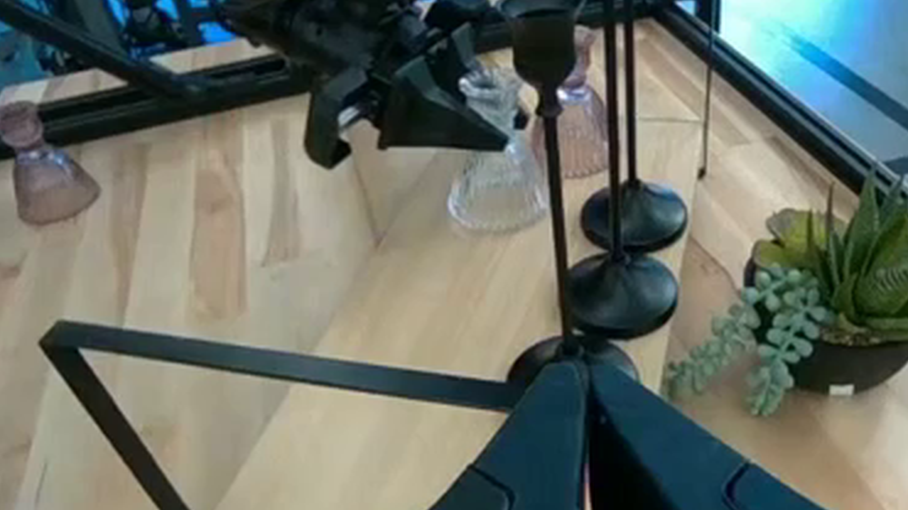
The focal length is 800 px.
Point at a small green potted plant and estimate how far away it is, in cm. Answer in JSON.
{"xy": [877, 273], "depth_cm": 38.2}
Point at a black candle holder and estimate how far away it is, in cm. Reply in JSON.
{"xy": [538, 11], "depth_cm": 35.9}
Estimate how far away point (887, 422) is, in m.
0.433
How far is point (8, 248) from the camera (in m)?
0.654
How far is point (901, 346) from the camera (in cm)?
40.3
